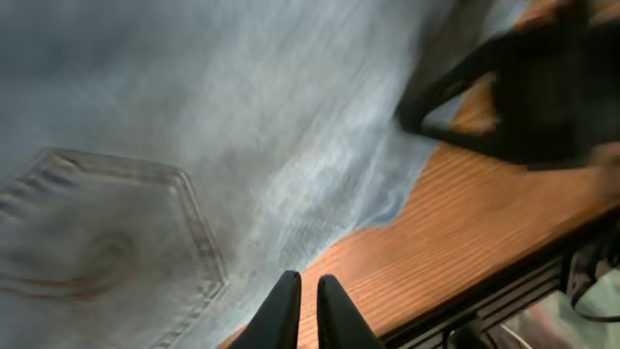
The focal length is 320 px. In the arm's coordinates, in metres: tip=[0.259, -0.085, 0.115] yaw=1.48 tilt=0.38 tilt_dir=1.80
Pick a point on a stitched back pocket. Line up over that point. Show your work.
Stitched back pocket: pixel (97, 241)
Spot straight below the gripper: (240, 165)
Gap right in the picture ≈ -0.090 m
Gap up in the picture ≈ -0.039 m
Picture right, in the arm's axes = (cos(yaw), sin(yaw)) = (cos(1.48), sin(1.48)) = (0.091, 0.996)
Picture up, in the arm's axes = (-sin(yaw), cos(yaw)) = (-0.996, 0.091)
Move = gap right × picture right + gap up × picture up = -0.090 × (0.091, 0.996) + (-0.039) × (-0.996, 0.091) = (0.031, -0.093) m
New position = tip + move = (0.259, -0.085) + (0.031, -0.093) = (0.290, -0.178) m
Length of the move = √(0.031² + (-0.093)²) = 0.098 m
Lined up before moving (within 0.02 m)? 0.098 ≥ 0.02, so no
